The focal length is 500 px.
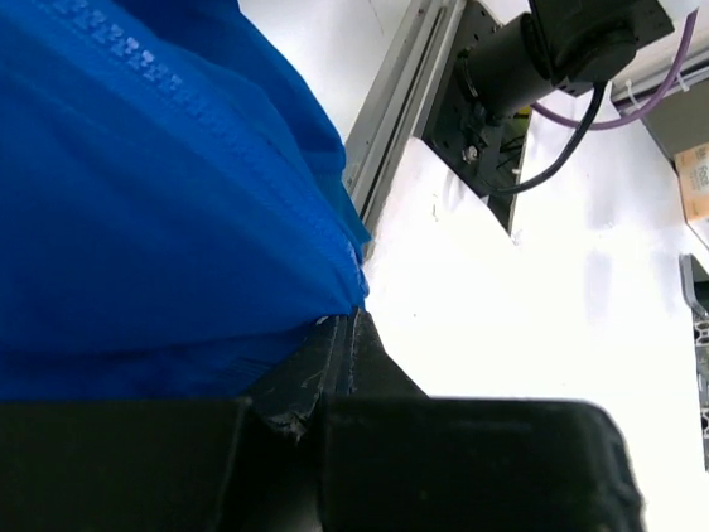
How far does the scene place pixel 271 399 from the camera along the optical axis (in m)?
0.081

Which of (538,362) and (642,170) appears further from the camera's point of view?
(642,170)

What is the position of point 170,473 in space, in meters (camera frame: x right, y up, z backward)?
(-0.012, -0.013, -0.031)

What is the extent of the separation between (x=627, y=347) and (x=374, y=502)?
21.20 inches

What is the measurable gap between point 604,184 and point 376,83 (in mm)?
358

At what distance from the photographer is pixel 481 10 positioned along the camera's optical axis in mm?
455

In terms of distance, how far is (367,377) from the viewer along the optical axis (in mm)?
92

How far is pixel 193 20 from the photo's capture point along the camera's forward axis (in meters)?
0.218

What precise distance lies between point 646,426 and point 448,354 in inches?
11.61

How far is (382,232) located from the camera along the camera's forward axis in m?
0.296

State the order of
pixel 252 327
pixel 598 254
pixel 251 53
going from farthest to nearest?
pixel 598 254 → pixel 251 53 → pixel 252 327

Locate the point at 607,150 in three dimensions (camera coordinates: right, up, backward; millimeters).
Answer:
(314, 143, -602)

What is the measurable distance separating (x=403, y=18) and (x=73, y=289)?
0.341 m

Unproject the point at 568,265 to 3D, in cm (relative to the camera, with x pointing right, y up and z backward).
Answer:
(19.7, 0.1, -45.1)

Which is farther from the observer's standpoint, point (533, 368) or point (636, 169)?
point (636, 169)

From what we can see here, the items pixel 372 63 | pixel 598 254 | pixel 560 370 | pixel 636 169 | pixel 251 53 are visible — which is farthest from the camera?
pixel 636 169

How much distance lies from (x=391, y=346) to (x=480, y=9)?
347 mm

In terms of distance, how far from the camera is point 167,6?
217 millimetres

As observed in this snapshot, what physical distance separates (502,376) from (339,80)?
0.743 ft

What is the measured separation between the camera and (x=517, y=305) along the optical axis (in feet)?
1.235

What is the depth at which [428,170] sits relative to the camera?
343 millimetres

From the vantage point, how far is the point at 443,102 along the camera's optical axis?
1.220ft
